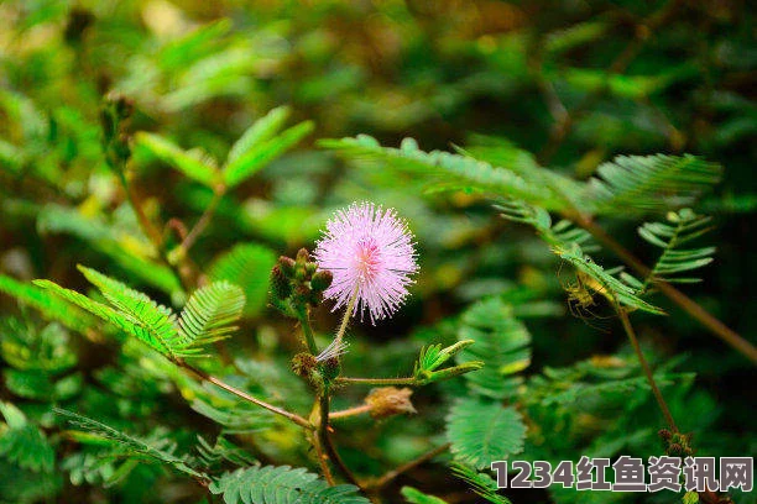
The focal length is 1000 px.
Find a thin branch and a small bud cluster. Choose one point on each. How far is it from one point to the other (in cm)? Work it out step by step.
Thin branch: at (246, 395), depth ≈ 19.4 cm
Small bud cluster: at (297, 282), depth ≈ 19.2 cm
Offset in the image plane ≈ 2.4 cm
Depth offset = 19.4 - 19.2 = 0.2 cm
Distance = sqrt(offset in the image plane^2 + depth offset^2) = sqrt(2.4^2 + 0.2^2) = 2.4 cm
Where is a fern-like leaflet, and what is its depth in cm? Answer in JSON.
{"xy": [156, 315], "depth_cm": 18.9}
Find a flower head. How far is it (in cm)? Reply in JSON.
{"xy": [367, 258], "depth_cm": 20.1}
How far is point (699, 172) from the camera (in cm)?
22.4
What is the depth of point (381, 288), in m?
0.203
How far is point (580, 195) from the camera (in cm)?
24.8
